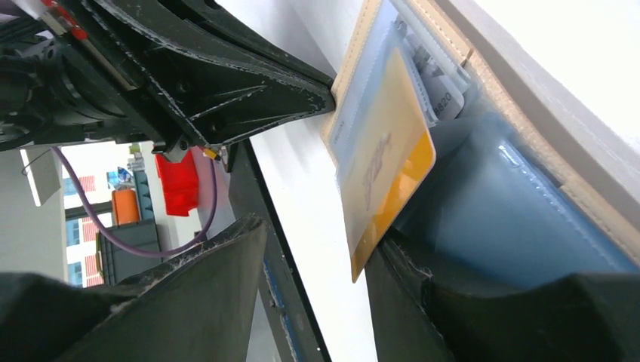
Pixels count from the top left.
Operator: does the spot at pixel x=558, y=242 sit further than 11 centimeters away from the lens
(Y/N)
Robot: N
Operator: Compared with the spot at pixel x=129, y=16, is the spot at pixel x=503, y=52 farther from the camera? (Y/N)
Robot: N
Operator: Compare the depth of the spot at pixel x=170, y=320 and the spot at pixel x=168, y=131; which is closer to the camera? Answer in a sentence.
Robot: The closer one is the spot at pixel x=170, y=320.
